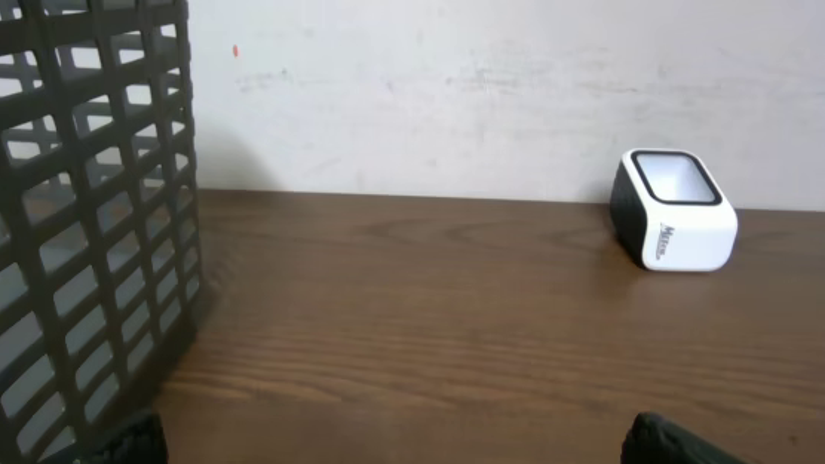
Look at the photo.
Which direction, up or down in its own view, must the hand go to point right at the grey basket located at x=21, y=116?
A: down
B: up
B
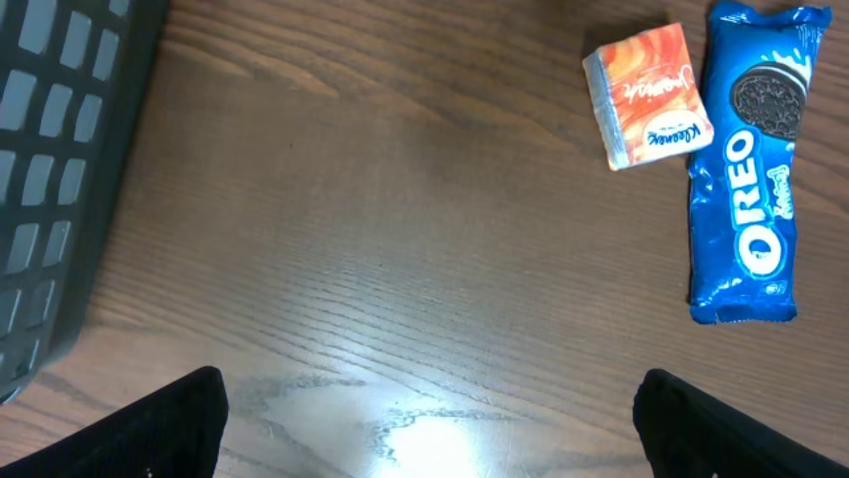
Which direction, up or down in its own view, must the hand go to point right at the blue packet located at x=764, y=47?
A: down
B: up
B
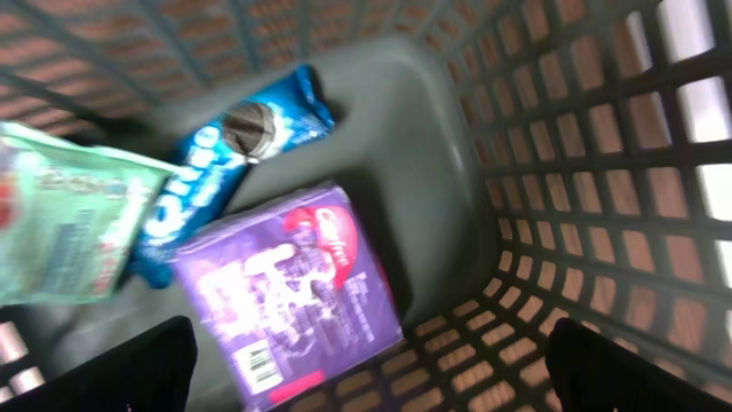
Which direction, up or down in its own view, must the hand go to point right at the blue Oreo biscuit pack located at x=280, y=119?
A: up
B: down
A
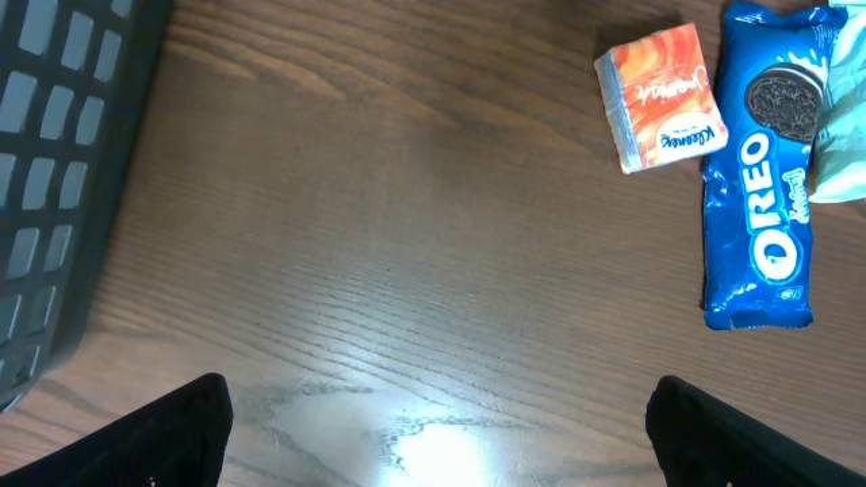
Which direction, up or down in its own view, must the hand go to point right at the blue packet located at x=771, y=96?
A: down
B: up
B
